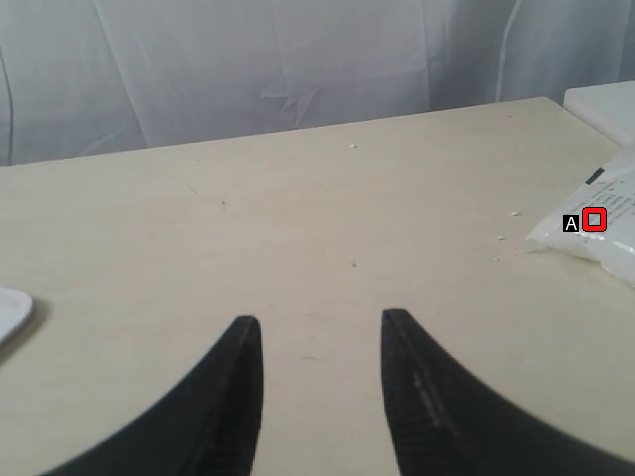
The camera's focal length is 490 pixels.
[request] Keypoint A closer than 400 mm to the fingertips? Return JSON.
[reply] {"value": true}
